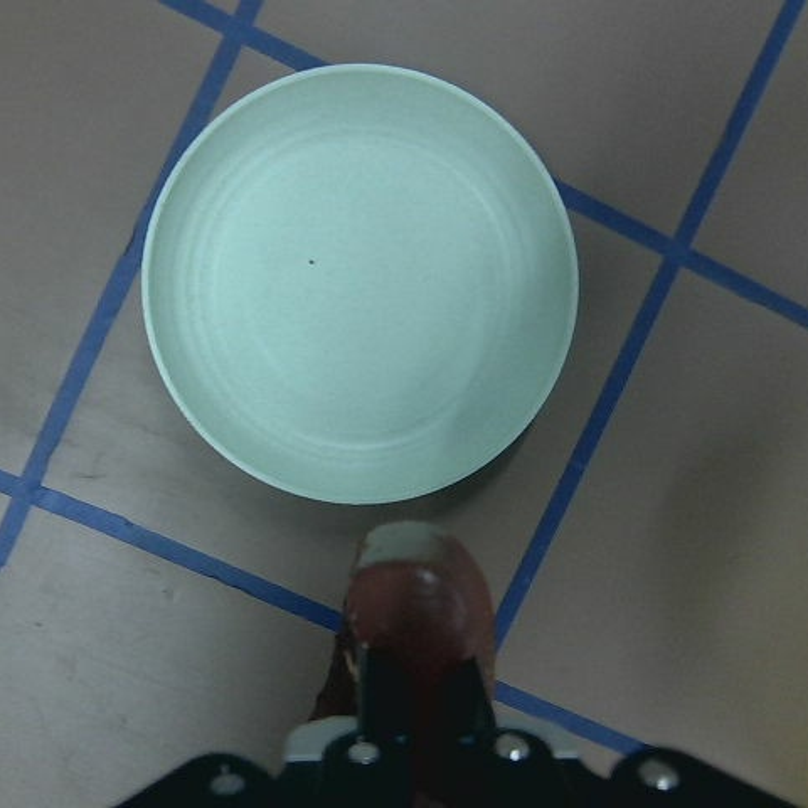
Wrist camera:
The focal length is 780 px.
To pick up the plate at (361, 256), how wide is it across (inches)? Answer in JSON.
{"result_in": 7.9}

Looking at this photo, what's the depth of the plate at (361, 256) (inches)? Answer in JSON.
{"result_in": 14.9}

